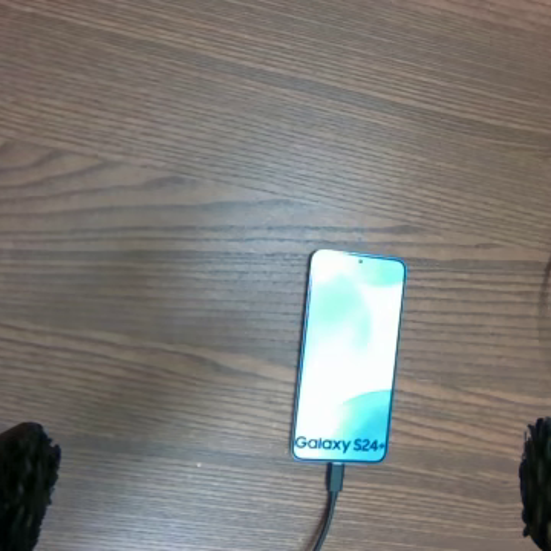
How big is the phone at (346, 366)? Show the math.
Physical size ≈ 15.7 cm
Opposite edges: (337, 460), (359, 253)
Size in pixels = √((359 − 337)² + (460 − 253)²) = 208 px
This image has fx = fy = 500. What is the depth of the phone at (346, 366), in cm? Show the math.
Depth = focal length × physical size / size in pixels = 500 × 15.7 / 208 = 37.7 cm
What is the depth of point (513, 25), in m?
0.412
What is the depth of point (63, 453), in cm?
34.6
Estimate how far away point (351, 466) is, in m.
0.387
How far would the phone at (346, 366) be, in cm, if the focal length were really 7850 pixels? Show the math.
Depth = focal length × physical size / size in pixels = 7850 × 15.7 / 208 = 592.5 cm
